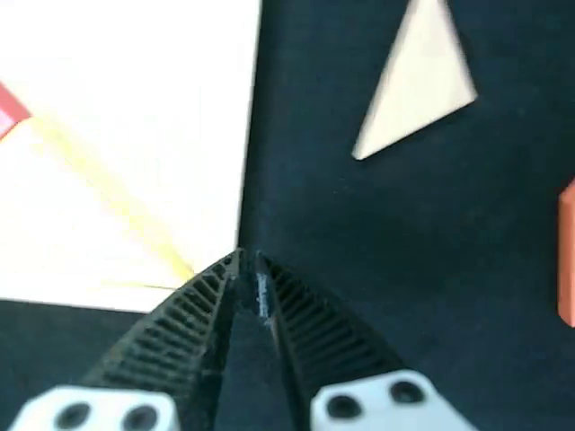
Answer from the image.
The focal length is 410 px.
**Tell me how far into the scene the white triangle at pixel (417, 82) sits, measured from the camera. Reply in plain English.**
The depth is 11.2 centimetres.

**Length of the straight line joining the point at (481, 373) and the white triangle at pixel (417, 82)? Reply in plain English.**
Looks like 11.9 centimetres.

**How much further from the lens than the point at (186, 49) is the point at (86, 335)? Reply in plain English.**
Approximately 4.1 centimetres.

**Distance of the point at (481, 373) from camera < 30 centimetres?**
yes

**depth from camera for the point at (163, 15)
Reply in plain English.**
Roughly 11.2 centimetres from the viewpoint.

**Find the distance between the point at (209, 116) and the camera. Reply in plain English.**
12.2 centimetres, roughly.

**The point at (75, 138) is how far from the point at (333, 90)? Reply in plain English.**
roughly 8.0 centimetres

